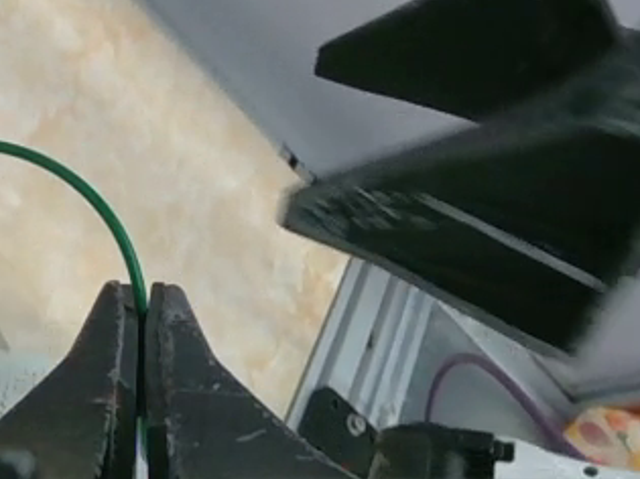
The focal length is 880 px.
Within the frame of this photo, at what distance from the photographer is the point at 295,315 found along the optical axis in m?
0.663

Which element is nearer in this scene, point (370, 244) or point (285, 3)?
point (370, 244)

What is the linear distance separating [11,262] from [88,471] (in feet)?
1.512

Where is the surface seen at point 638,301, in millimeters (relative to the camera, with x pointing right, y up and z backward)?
(260, -50, -807)

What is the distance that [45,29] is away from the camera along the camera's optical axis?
57.4cm

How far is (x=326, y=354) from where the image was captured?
670 mm

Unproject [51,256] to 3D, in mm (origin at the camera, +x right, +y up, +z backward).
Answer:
(-165, -11, -522)

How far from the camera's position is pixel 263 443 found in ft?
0.267

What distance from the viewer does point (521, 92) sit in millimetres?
313

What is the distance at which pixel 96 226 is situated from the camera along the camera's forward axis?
1.817 feet

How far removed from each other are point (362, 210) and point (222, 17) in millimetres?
534

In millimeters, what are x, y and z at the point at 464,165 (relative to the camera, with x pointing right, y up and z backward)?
(33, 18, -219)

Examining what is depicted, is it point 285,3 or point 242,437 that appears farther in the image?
point 285,3

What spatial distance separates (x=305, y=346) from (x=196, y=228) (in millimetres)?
122

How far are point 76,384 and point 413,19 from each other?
0.235 meters

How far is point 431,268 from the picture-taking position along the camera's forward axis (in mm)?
235

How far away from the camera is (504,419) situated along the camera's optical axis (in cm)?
80.3

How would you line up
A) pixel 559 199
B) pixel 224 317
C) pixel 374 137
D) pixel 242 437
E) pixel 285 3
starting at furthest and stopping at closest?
pixel 374 137
pixel 285 3
pixel 224 317
pixel 559 199
pixel 242 437

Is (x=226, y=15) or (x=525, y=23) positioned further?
(x=226, y=15)

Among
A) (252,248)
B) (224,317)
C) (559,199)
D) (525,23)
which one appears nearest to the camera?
(559,199)

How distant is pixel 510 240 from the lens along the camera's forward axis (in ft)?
0.742

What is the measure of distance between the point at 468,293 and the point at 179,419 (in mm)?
157
